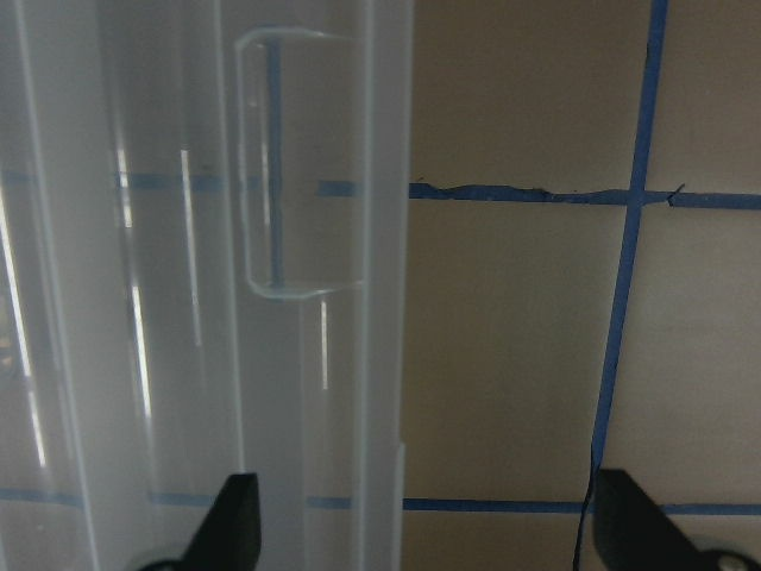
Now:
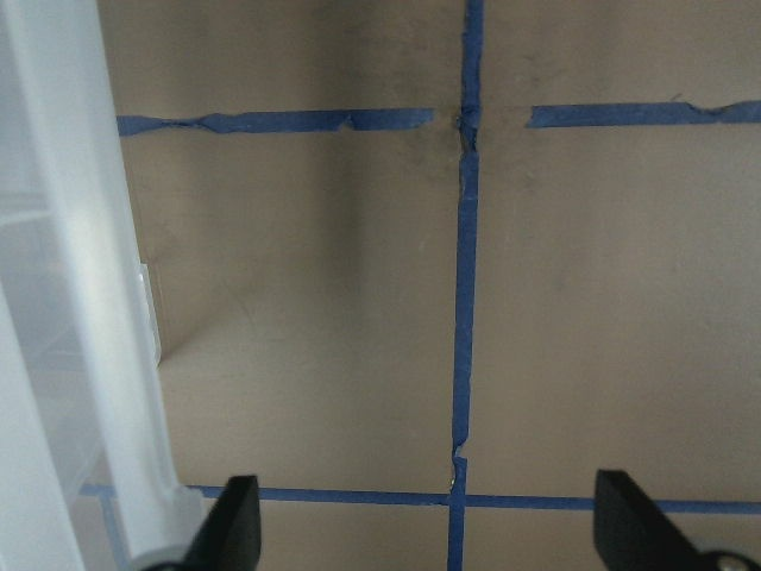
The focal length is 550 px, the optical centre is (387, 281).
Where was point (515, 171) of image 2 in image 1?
[308, 226]
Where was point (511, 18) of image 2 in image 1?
[299, 118]
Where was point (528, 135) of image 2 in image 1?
[316, 200]
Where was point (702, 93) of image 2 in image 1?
[436, 177]
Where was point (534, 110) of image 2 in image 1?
[319, 182]
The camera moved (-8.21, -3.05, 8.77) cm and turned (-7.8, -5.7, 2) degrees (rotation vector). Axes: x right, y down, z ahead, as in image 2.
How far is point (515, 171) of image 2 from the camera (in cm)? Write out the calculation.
Same point in image 1: (308, 226)
Lens distortion: small
With the camera's turn undone = (308, 226) rotated by (7.8, 5.7, -2) degrees = (359, 152)
Parallax in x = 359 − 515 = -156 px
Pixels from centre = 359 − 387 = -28 px
Depth = (focal length × move right − pixels from centre × move ahead) ÷ parallax = (550 × (-8.21) − (-28) × 8.77) ÷ (-156) = (-4515.5 − (-245.56)) ÷ (-156) = -4269.94 ÷ (-156) = 27.4 cm
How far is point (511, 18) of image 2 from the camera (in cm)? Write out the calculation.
Same point in image 1: (299, 118)
Lens distortion: small
With the camera's turn undone = (299, 118) rotated by (7.8, 5.7, -2) degrees = (344, 37)
Parallax in x = 344 − 511 = -167 px
Pixels from centre = 344 − 387 = -43 px
Depth = (focal length × move right − pixels from centre × move ahead) ÷ parallax = (550 × (-8.21) − (-43) × 8.77) ÷ (-167) = (-4515.5 − (-377.11)) ÷ (-167) = -4138.39 ÷ (-167) = 24.8 cm
